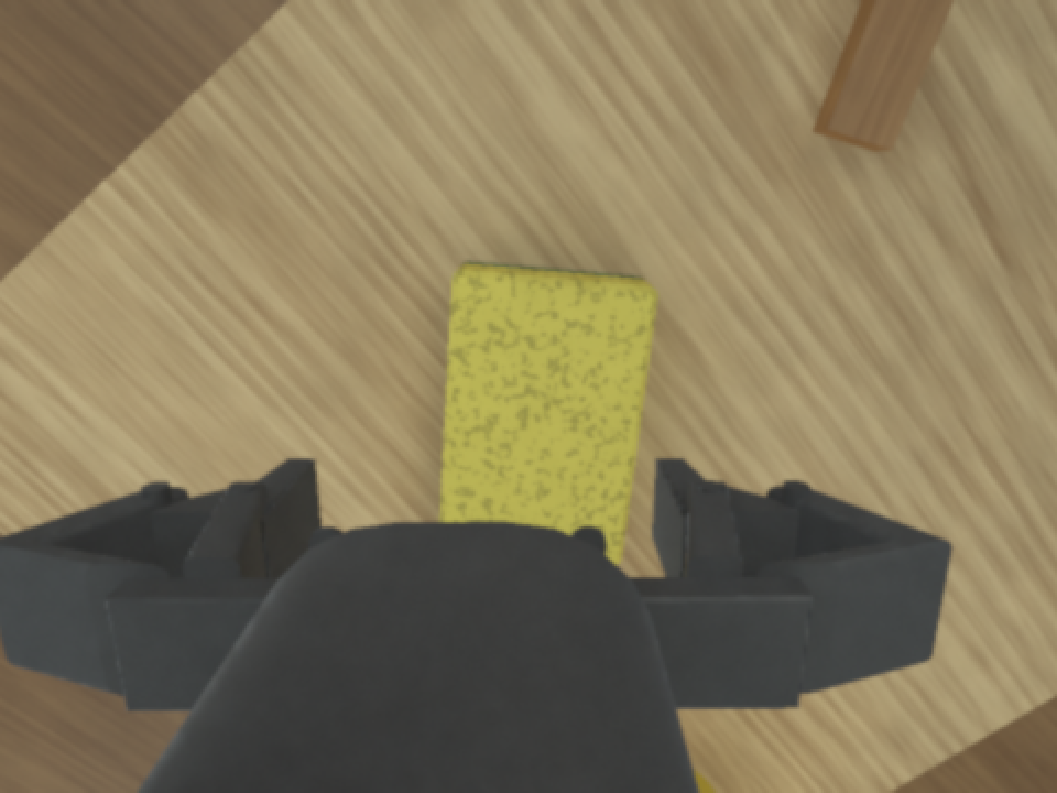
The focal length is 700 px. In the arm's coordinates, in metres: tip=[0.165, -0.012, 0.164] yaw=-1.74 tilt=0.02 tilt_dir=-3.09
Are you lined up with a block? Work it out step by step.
Block: pixel (881, 71)
Going straight down, the gripper lands at: (502, 383)
Error right in the image ~ 0.117 m
Error up in the image ~ 0.096 m
Image right, in the arm's axes = (cos(yaw), sin(yaw)) = (cos(-1.74), sin(-1.74)) = (-0.168, -0.986)
Image up, in the arm's axes = (-sin(yaw), cos(yaw)) = (0.986, -0.168)
Move = error right * image right + error up * image up = 0.117 * (-0.168, -0.986) + 0.096 * (0.986, -0.168) = (0.075, -0.131) m
Goal = tip + move = (0.165, -0.012) + (0.075, -0.131) = (0.240, -0.143) m
Length of the move = sqrt(0.075**2 + (-0.131)**2) = 0.151 m
Lined up (within 0.02 m)? 0.151 >= 0.02, so no
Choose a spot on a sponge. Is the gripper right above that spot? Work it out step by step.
Sponge: pixel (545, 397)
Going straight down, the gripper lands at: (502, 383)
Error right in the image ~ 0.014 m
Error up in the image ~ -0.005 m
Image right, in the arm's axes = (cos(yaw), sin(yaw)) = (cos(-1.74), sin(-1.74)) = (-0.168, -0.986)
Image up, in the arm's axes = (-sin(yaw), cos(yaw)) = (0.986, -0.168)
Move = error right * image right + error up * image up = 0.014 * (-0.168, -0.986) + (-0.005) * (0.986, -0.168) = (-0.007, -0.013) m
Goal = tip + move = (0.165, -0.012) + (-0.007, -0.013) = (0.158, -0.025) m
Length of the move = sqrt((-0.007)**2 + (-0.013)**2) = 0.015 m
Lined up (within 0.02 m)? 0.015 < 0.02, so yes
